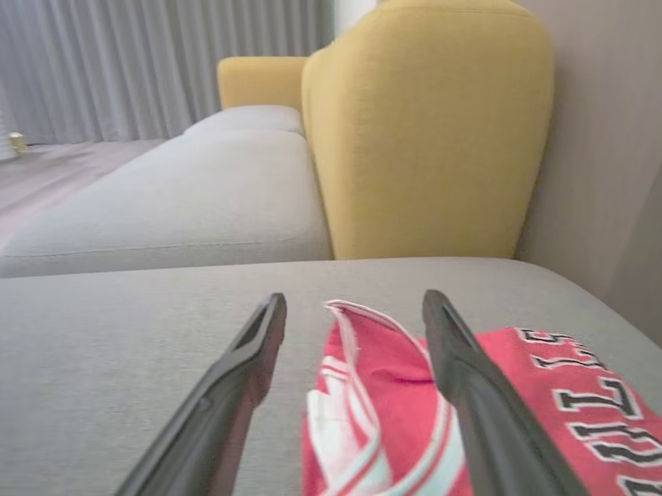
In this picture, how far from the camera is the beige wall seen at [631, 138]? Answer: 37.6 centimetres
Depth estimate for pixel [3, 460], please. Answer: 18.8 centimetres
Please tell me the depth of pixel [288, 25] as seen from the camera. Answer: 326.6 centimetres
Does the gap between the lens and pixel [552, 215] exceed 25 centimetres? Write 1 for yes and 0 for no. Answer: 1
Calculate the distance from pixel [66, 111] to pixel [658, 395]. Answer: 442.1 centimetres
